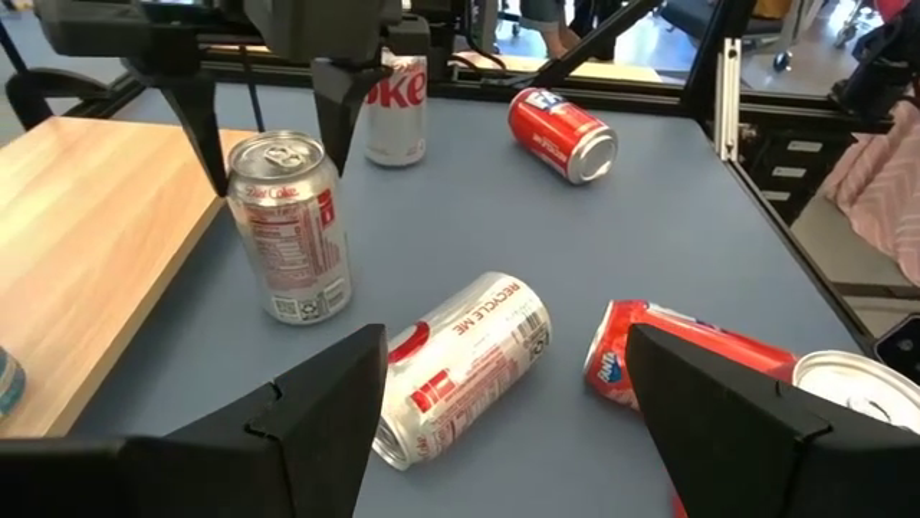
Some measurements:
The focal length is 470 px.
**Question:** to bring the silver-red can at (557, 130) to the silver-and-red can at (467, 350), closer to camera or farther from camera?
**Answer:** closer

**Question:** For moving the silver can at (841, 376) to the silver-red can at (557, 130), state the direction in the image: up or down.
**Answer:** up

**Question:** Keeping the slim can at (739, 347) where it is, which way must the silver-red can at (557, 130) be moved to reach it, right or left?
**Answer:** right

